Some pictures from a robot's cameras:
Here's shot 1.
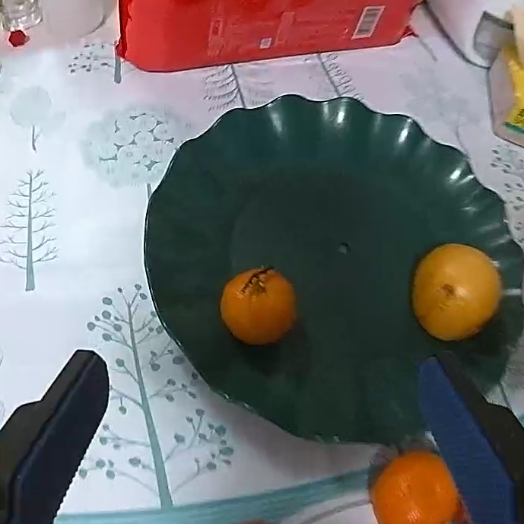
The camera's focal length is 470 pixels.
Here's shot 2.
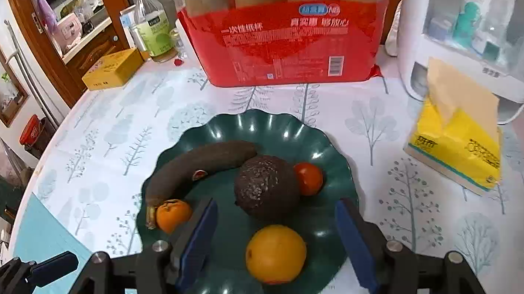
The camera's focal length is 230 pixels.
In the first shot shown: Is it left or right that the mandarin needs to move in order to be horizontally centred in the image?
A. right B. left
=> B
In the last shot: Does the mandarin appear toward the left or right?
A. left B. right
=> A
